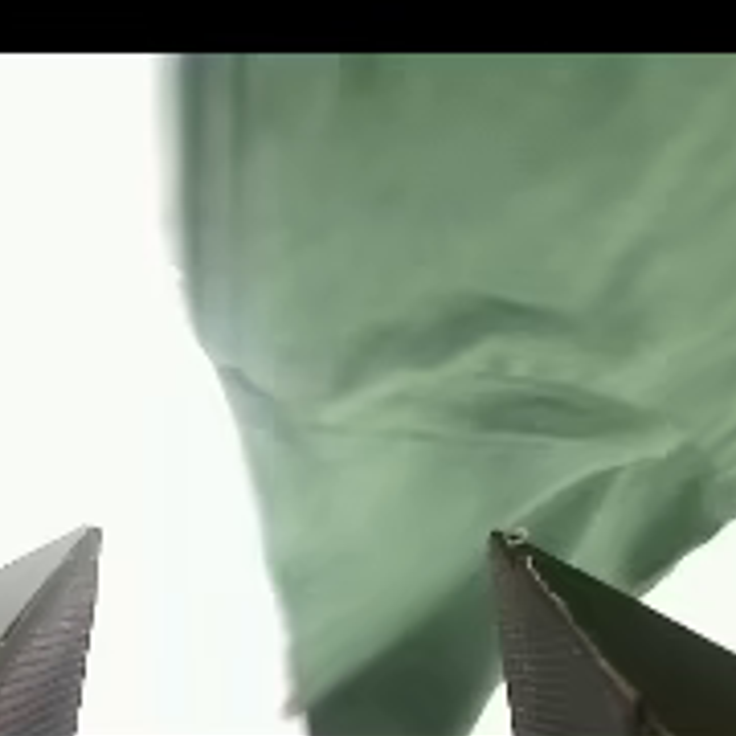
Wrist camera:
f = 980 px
What's the straight distance from the point at <431, 480> over to the point at <100, 276>? Measure in m.
~0.130 m.
Distance of the point at <132, 79> from the lens? Measure in m.
~0.167 m.
Say whether the point at <431, 480> sits closer to the lens than the point at <100, 276> does.
Nope.
Distance of the point at <443, 116> from the lens? Measure in m.
~0.206 m.
The point at <51, 320> closer than the point at <304, 554>?
Yep.
